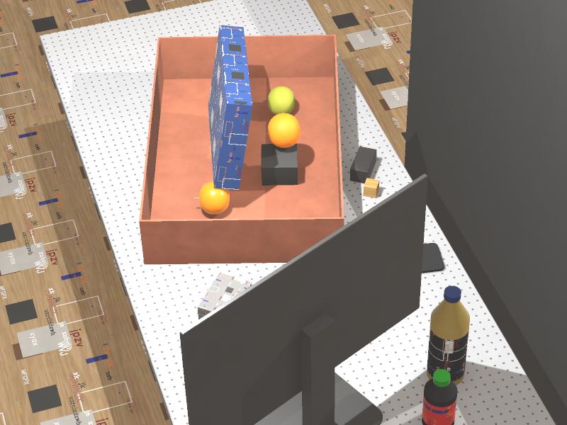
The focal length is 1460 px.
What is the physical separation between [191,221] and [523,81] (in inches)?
33.93

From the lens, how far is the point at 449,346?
8.541ft

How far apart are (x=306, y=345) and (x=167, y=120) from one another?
3.186 ft

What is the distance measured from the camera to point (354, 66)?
4609mm

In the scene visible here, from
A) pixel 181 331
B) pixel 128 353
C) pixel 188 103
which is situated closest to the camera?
pixel 181 331

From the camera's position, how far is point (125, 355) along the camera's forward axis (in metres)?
3.749

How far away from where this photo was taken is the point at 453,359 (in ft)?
8.627

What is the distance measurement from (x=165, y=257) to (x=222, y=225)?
147mm

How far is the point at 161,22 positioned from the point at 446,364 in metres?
1.294

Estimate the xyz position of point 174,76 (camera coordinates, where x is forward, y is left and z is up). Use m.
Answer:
(3.352, 0.250, 0.314)

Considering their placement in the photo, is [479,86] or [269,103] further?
[479,86]

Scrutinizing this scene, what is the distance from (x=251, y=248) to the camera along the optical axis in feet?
9.507

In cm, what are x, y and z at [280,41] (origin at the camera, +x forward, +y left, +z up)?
(328.5, 0.7, 38.6)

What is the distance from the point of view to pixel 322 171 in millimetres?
3118

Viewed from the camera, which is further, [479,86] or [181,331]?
[479,86]

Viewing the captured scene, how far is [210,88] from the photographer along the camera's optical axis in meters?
3.195

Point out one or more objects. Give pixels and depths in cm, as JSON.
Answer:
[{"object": "cube", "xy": [371, 188], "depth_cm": 304.2}, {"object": "block", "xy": [363, 164], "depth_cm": 308.2}]

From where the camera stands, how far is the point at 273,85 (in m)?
3.335
